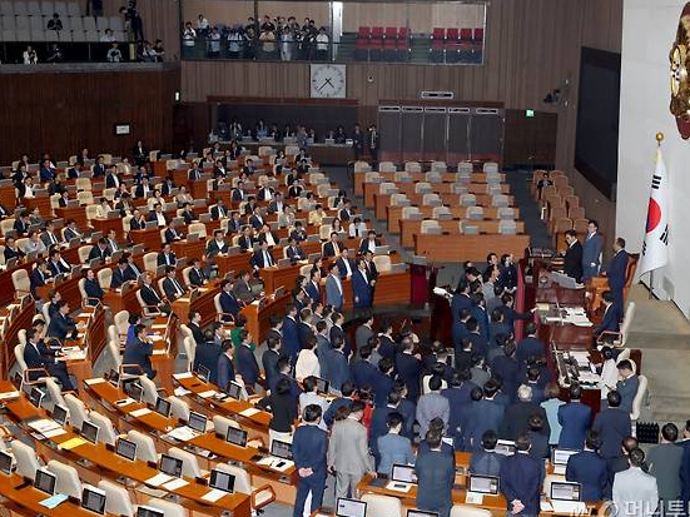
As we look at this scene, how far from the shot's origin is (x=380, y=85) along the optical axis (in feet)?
117

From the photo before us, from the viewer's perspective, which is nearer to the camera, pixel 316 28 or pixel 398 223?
pixel 398 223

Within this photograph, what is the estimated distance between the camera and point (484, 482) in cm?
1090

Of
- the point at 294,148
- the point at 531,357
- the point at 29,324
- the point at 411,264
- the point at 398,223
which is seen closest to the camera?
the point at 531,357

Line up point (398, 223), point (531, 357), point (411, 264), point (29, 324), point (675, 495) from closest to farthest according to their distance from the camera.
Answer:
point (675, 495), point (531, 357), point (29, 324), point (411, 264), point (398, 223)

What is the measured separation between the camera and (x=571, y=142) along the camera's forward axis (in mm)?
31098

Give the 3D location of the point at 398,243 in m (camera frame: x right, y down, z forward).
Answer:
(1.27, -0.35, 25.88)

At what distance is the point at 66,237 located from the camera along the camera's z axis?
69.2 feet

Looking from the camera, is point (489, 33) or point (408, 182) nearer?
point (408, 182)

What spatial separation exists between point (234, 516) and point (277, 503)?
5.96 feet

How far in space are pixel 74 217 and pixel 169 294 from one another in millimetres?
6623

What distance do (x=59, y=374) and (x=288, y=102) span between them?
878 inches

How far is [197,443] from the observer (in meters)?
12.1

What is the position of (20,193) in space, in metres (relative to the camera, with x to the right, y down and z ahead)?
(-7.53, -1.51, 25.36)

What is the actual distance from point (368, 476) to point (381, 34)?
2618 cm

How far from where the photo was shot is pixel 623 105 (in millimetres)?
20780

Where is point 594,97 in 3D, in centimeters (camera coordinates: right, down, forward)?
(605, -392, 2673)

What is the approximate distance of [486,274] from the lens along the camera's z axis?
729 inches

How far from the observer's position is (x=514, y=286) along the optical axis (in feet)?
63.1

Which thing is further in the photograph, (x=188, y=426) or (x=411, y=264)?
(x=411, y=264)

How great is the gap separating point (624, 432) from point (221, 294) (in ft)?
26.2

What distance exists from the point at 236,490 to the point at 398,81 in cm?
2613

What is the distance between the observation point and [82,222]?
24.5 m
